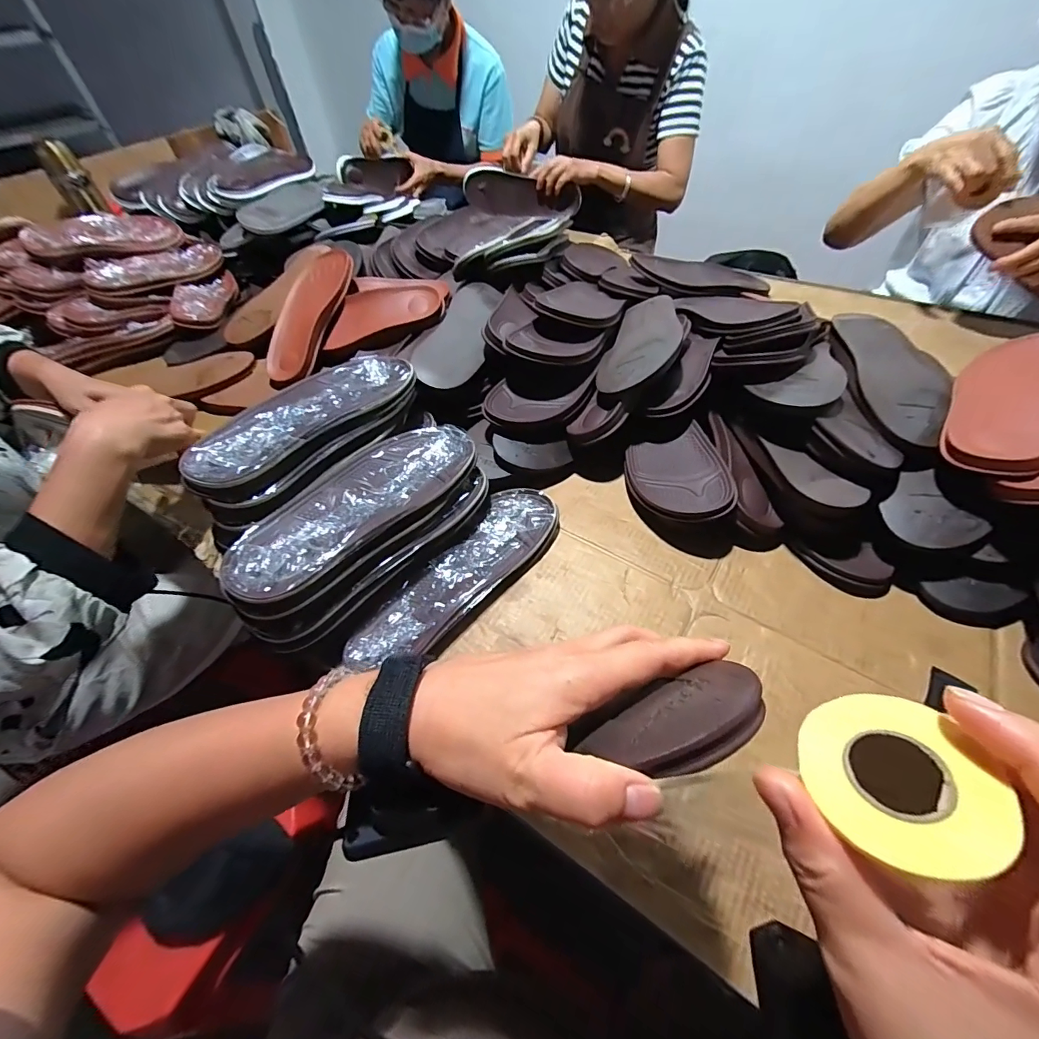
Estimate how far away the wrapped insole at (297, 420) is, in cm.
47.0
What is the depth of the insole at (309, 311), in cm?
69.3
